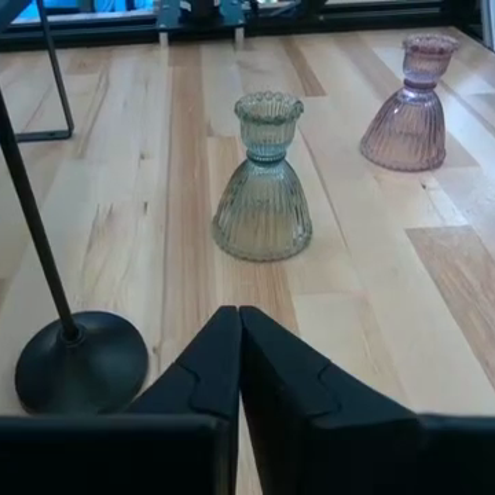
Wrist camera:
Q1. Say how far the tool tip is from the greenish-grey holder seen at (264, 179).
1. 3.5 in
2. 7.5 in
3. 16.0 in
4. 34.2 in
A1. 2.

